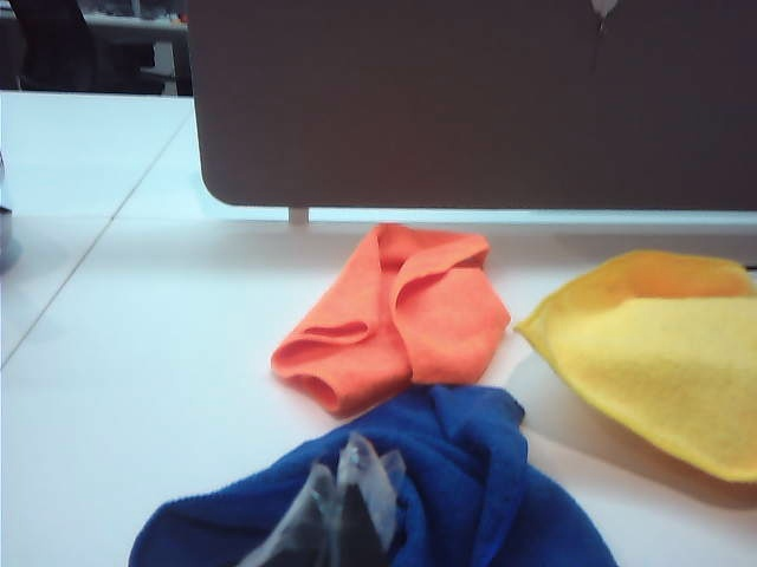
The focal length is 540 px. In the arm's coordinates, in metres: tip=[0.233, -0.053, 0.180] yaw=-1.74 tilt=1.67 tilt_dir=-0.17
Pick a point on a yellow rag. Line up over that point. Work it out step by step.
Yellow rag: at (651, 336)
Where the gripper would land: below the picture
Gap right in the picture ≈ 0.179 m
Gap up in the picture ≈ 0.231 m
Picture right, in the arm's axes = (cos(yaw), sin(yaw)) = (cos(-1.74), sin(-1.74)) = (-0.168, -0.986)
Picture up, in the arm's axes = (-sin(yaw), cos(yaw)) = (0.986, -0.168)
Move = gap right × picture right + gap up × picture up = 0.179 × (-0.168, -0.986) + 0.231 × (0.986, -0.168) = (0.198, -0.215) m
Goal = tip + move = (0.233, -0.053) + (0.198, -0.215) = (0.431, -0.268) m
Length of the move = √(0.198² + (-0.215)²) = 0.292 m
Lined up to begin with (within 0.02 m)? 0.292 ≥ 0.02, so no
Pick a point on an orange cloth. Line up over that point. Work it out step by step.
Orange cloth: at (411, 312)
Where the gripper would land: below the picture
Gap right in the picture ≈ 0.029 m
Gap up in the picture ≈ 0.304 m
Picture right, in the arm's axes = (cos(yaw), sin(yaw)) = (cos(-1.74), sin(-1.74)) = (-0.168, -0.986)
Picture up, in the arm's axes = (-sin(yaw), cos(yaw)) = (0.986, -0.168)
Move = gap right × picture right + gap up × picture up = 0.029 × (-0.168, -0.986) + 0.304 × (0.986, -0.168) = (0.295, -0.080) m
Goal = tip + move = (0.233, -0.053) + (0.295, -0.080) = (0.528, -0.133) m
Length of the move = √(0.295² + (-0.080)²) = 0.306 m
Lined up to begin with (within 0.02 m)? 0.306 ≥ 0.02, so no
